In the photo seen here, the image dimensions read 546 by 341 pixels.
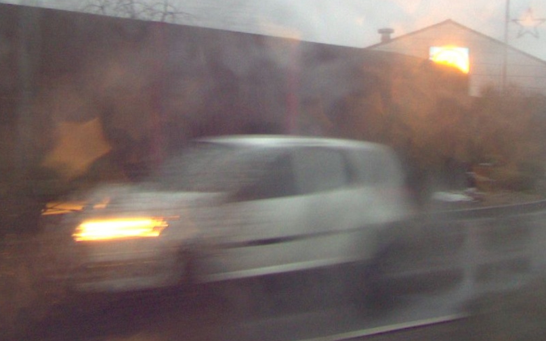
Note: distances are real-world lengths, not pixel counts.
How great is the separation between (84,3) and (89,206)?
837mm

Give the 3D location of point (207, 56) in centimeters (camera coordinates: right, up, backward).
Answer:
(-26, 43, -258)

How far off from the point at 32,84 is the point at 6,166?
0.31 metres

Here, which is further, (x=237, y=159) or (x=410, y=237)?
(x=410, y=237)

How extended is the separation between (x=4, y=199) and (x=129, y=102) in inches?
20.5

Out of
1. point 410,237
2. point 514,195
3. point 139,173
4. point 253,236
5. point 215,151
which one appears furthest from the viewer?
point 514,195

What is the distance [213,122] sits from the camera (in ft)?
7.06

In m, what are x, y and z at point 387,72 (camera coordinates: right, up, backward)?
(2.51, 2.12, -15.09)

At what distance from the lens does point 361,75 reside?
14524 mm

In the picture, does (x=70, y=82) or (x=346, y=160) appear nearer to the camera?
(x=70, y=82)

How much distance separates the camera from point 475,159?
18998 millimetres

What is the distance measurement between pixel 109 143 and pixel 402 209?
17.7ft

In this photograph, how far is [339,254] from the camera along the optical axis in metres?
6.83

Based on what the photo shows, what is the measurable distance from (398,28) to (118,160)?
4097cm

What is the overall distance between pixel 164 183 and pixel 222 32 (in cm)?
57

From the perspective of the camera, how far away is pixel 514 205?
544 inches

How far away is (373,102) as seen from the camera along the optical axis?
14847 millimetres

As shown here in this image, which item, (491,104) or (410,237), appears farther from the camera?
(491,104)

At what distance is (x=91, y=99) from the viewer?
2.59 metres

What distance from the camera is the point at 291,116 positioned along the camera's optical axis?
44.3ft

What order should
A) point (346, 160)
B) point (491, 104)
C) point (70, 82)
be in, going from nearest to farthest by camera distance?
point (70, 82) < point (346, 160) < point (491, 104)

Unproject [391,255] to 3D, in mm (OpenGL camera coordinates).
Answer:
(1240, -863, -7306)

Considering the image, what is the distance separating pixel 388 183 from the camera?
7290mm
